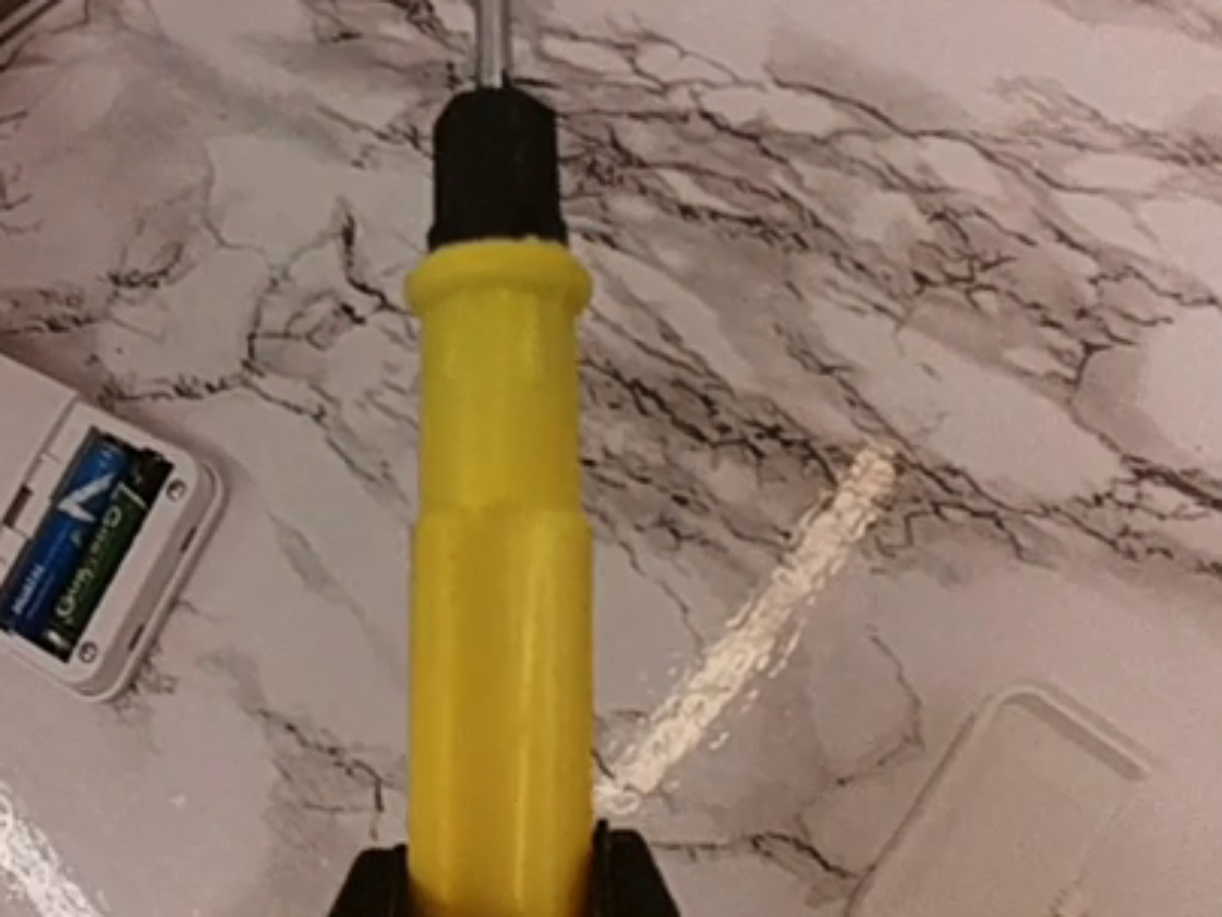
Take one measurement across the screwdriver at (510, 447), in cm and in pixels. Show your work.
Actual size ≈ 1.4 cm
Endpoints: (421, 447), (576, 447)
Apparent size = 576 - 421 = 155 px
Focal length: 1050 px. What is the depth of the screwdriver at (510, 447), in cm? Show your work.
Depth = focal length × actual size / apparent size = 1050 × 1.4 / 155 = 9.5 cm
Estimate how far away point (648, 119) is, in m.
0.241
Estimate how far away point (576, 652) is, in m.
0.089
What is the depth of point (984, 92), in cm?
23.4
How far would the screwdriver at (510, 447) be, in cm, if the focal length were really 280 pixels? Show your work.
Depth = focal length × actual size / apparent size = 280 × 1.4 / 155 = 2.5 cm
